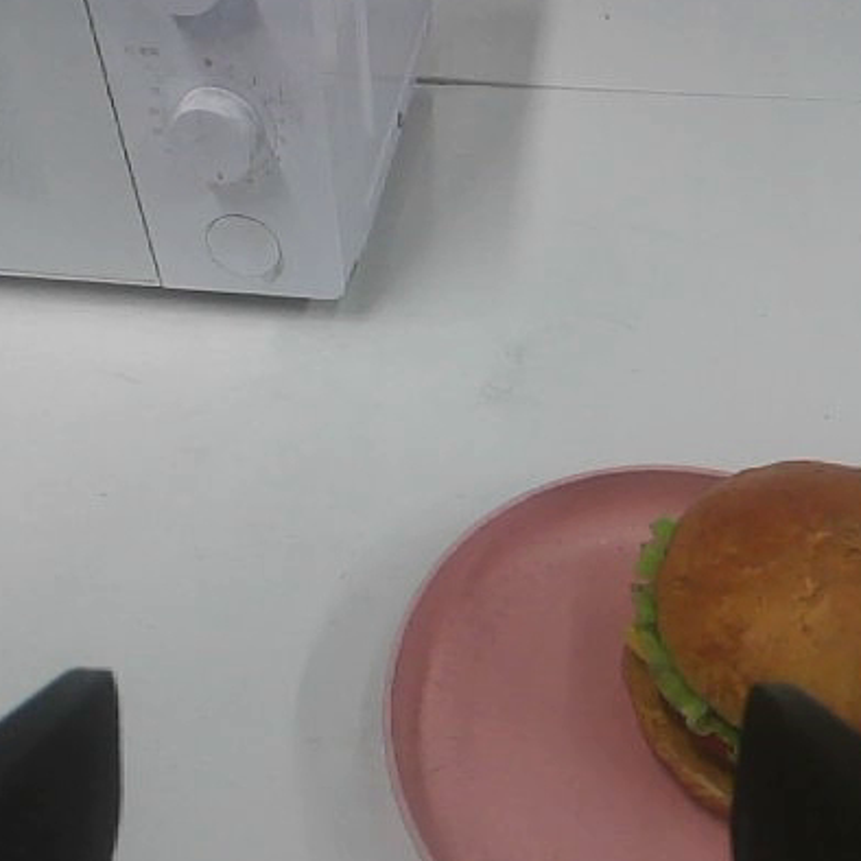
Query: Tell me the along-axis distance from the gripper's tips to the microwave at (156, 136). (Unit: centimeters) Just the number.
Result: 40.4
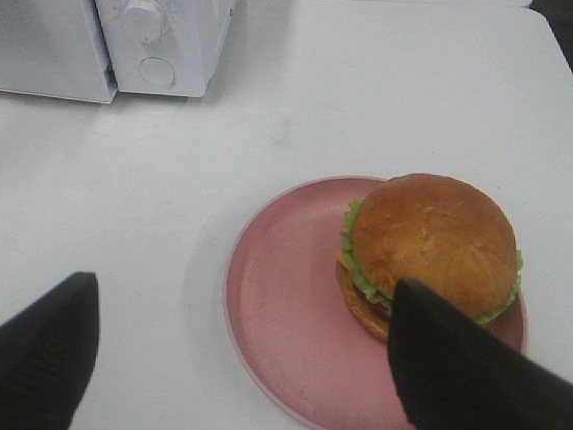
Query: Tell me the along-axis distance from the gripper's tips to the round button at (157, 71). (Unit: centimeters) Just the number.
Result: 42.4
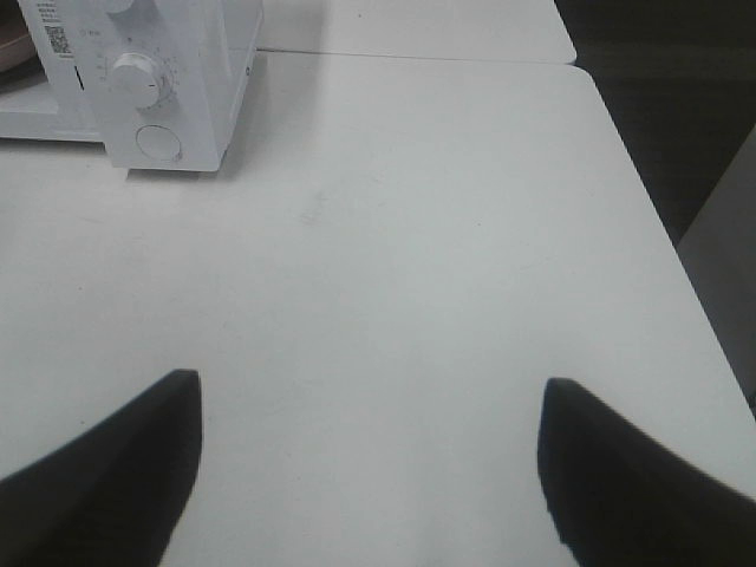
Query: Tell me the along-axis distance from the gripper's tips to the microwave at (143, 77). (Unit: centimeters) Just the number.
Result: 35.8
